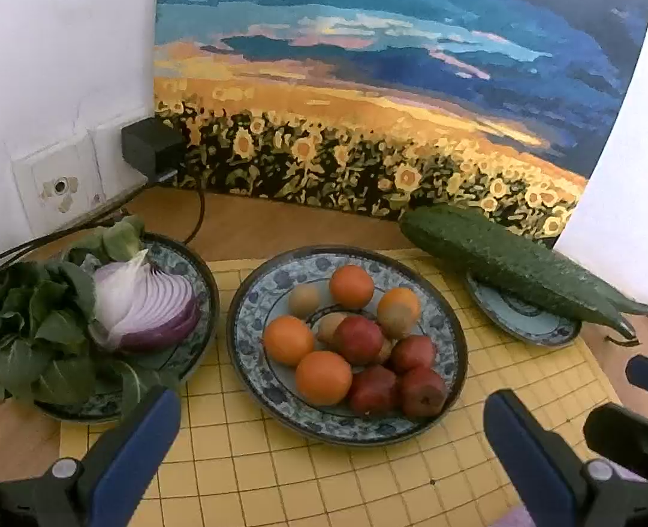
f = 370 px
**Question:** depth check: pixel <308, 265> beyond pixel <25, 274>? Yes or no?
**Answer:** yes

**Question:** Between pixel <176, 408> and pixel <579, 73>, what's closest to the camera?
**Answer:** When pixel <176, 408> and pixel <579, 73> are compared by distance to the camera, the closer is pixel <176, 408>.

**Question:** Which of pixel <579, 236> and pixel <362, 93> is the camera farther from?
**Answer:** From the camera's viewpoint, the farther of pixel <579, 236> and pixel <362, 93> is pixel <579, 236>.

**Question:** Tell me the distance from the camera to pixel <186, 267>.
**Answer:** The camera sees pixel <186, 267> at a depth of 28.6 centimeters.

**Question:** Pixel <186, 267> is how far from pixel <308, 265>?
**Answer:** The distance from pixel <308, 265> to pixel <186, 267> is 10.2 centimeters.

**Question:** How far does pixel <176, 408> sit from pixel <362, 93>?
**Answer:** The straight-line distance between pixel <362, 93> and pixel <176, 408> is 31.3 centimeters.

